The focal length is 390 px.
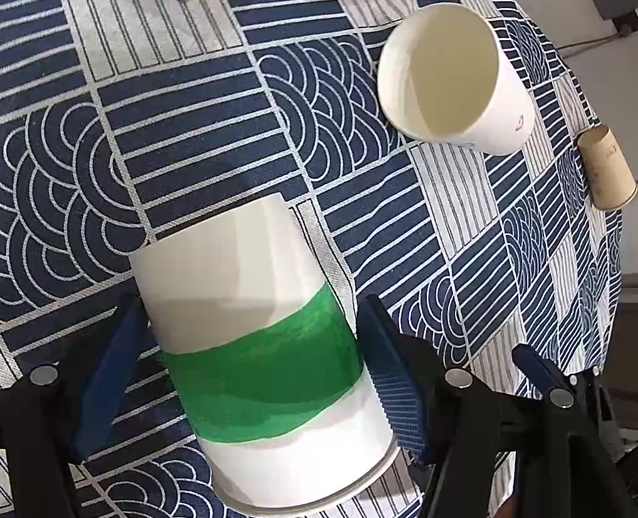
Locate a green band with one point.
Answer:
(264, 347)

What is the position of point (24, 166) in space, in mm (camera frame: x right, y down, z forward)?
(-108, -31, 109)

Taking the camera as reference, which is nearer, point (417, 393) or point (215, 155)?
point (417, 393)

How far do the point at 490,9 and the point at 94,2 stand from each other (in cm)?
34.6

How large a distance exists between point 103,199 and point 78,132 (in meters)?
0.029

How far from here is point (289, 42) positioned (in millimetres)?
170

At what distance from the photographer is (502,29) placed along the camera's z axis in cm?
29.7

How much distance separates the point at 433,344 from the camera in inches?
8.91

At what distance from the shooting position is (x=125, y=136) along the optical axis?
0.429 ft

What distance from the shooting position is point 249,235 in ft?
0.328

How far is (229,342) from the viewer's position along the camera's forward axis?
0.315 ft

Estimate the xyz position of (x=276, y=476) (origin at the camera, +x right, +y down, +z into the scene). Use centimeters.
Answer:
(-0.9, 6.4, 9.9)

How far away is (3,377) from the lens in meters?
0.106

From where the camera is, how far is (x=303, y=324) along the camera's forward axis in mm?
102

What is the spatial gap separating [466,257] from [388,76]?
12.5cm

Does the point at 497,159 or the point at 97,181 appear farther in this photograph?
the point at 497,159

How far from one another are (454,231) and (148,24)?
0.681ft

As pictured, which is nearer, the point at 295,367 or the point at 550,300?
the point at 295,367
